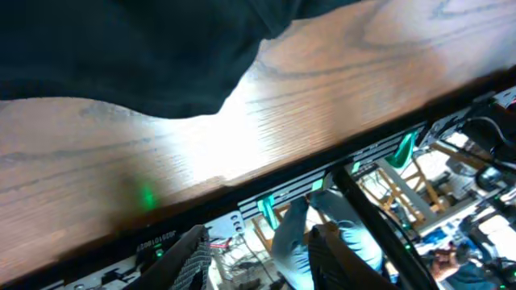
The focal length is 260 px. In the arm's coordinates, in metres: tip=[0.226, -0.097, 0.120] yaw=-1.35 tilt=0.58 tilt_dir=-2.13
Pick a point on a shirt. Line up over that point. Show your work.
Shirt: at (122, 56)
Spot straight below the gripper: (178, 63)
Gap right in the image ~ -0.031 m
Gap up in the image ~ 0.011 m
Image right, in the arm's axes = (cos(yaw), sin(yaw)) = (cos(-1.35), sin(-1.35)) = (0.219, -0.976)
Image up, in the arm's axes = (-sin(yaw), cos(yaw)) = (0.976, 0.219)
Move = gap right * image right + gap up * image up = -0.031 * (0.219, -0.976) + 0.011 * (0.976, 0.219) = (0.004, 0.033) m
New position = tip + move = (0.226, -0.097) + (0.004, 0.033) = (0.230, -0.064) m
Distance to move = sqrt(0.004**2 + 0.033**2) = 0.033 m
Lined up before the move (within 0.02 m)? 0.033 >= 0.02, so no
